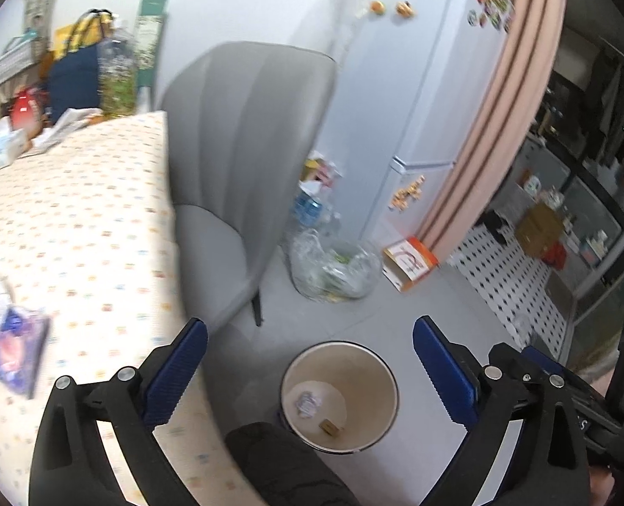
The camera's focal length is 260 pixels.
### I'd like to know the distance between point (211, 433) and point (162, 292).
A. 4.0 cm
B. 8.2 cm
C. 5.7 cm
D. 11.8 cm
D. 11.8 cm

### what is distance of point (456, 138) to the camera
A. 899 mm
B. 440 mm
A. 899 mm

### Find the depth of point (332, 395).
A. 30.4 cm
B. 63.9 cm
B. 63.9 cm

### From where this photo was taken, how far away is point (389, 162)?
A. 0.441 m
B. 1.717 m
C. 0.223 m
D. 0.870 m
D. 0.870 m

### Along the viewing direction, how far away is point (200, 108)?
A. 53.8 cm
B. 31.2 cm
A. 53.8 cm

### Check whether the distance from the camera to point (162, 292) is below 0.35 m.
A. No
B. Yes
B. Yes

